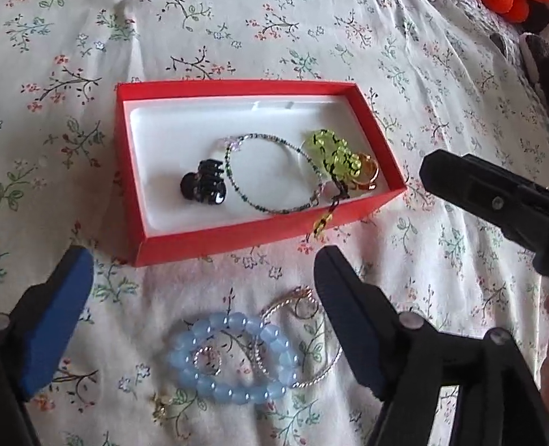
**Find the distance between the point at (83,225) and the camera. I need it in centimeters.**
17.9 centimeters.

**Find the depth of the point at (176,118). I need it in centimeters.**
19.3 centimeters.

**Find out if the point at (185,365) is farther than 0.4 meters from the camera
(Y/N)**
N.

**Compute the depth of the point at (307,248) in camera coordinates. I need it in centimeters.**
24.3 centimeters.

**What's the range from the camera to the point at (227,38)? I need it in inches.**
10.8 inches.

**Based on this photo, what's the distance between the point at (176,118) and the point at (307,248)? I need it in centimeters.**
12.3 centimeters.

